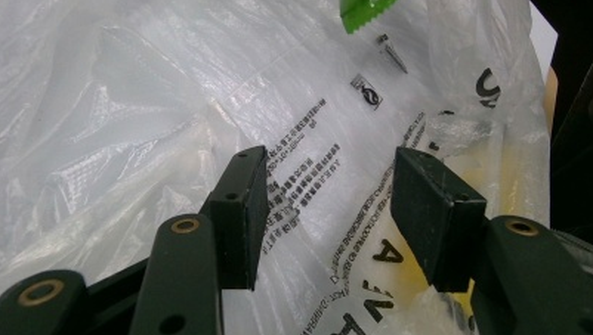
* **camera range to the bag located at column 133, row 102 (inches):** 5
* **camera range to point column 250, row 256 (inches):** 3
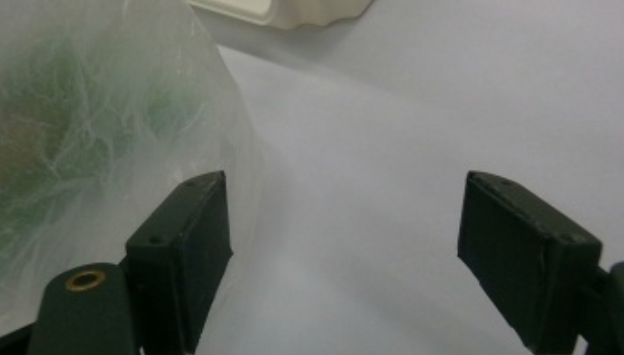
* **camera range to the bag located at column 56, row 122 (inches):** 4
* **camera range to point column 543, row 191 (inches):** 7
